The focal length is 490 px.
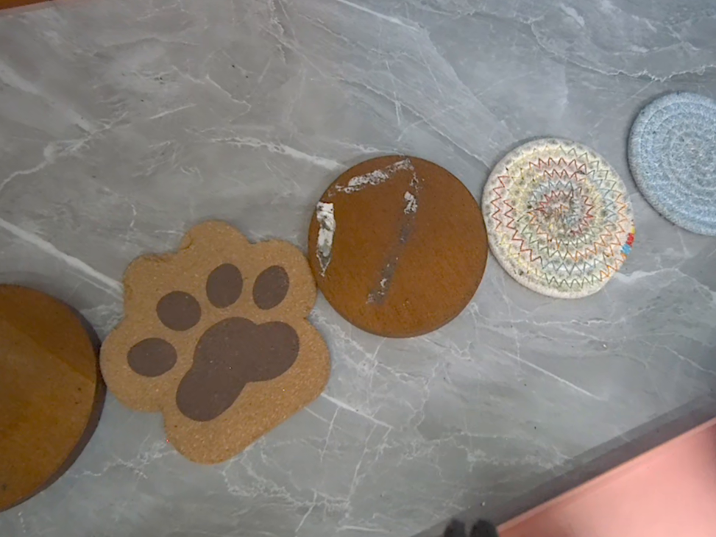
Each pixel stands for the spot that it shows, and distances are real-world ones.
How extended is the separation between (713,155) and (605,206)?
0.315 feet

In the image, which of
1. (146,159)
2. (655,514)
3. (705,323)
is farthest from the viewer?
(146,159)

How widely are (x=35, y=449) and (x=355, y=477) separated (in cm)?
15.7

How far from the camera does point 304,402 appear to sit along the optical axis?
28.7 centimetres

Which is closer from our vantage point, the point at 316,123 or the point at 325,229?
the point at 325,229

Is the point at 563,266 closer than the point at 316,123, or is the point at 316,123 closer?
the point at 563,266

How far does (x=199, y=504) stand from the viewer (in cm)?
28.5

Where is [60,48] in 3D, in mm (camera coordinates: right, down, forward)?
(-186, -135, 377)

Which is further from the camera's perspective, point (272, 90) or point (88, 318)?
point (272, 90)

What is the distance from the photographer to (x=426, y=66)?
1.165ft

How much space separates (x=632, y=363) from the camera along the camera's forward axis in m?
0.280

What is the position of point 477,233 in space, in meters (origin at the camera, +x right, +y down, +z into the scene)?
(0.076, -0.021, 0.302)

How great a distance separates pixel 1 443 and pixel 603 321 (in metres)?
0.329

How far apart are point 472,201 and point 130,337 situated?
207mm

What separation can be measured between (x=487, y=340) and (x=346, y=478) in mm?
107

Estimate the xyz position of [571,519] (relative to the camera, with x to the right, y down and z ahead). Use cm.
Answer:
(11.8, 13.1, 25.6)

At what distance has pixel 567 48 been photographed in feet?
1.154

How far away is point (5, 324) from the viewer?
1.019ft

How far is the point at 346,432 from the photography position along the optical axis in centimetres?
28.7

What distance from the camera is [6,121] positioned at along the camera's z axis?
0.363 metres

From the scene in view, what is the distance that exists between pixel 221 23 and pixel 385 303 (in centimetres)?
22.4

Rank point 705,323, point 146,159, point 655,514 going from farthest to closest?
point 146,159 → point 705,323 → point 655,514

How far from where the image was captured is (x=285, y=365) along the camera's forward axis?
0.294 metres
